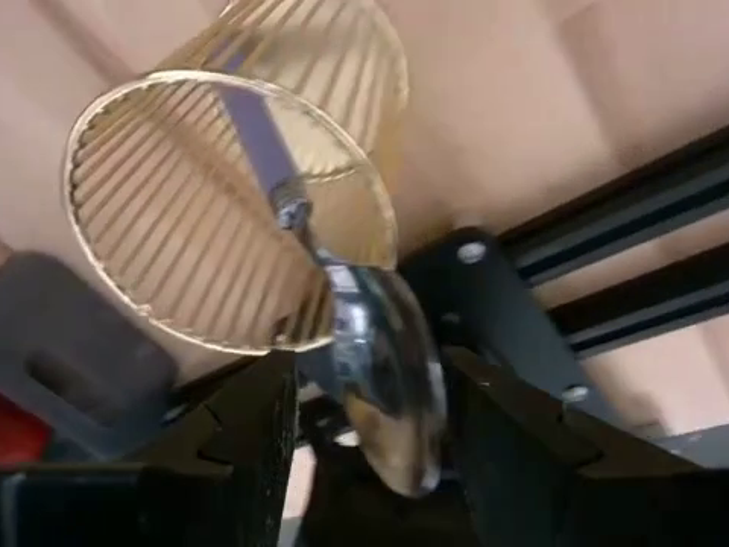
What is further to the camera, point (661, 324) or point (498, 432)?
point (661, 324)

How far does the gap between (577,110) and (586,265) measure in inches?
2.44

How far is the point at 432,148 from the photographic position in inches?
8.11

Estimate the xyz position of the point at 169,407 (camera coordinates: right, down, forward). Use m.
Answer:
(-0.121, 0.083, 0.296)

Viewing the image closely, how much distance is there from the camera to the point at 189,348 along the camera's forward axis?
0.30 m

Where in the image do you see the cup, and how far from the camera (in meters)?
(225, 213), 0.233 meters

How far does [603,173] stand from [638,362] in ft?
0.38

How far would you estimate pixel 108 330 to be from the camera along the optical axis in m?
0.28

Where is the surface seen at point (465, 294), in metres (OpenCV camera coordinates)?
(0.043, 0.009, 0.218)

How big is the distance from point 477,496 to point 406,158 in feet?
0.49

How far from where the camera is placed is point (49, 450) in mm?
325

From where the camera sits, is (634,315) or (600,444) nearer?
(600,444)

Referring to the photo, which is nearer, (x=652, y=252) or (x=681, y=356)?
(x=652, y=252)

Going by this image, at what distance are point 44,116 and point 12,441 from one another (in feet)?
0.73

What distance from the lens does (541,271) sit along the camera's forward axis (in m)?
0.21

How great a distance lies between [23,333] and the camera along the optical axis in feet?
0.76

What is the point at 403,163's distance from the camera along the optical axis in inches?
8.30

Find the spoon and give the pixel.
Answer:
(368, 350)

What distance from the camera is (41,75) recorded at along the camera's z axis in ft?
0.65
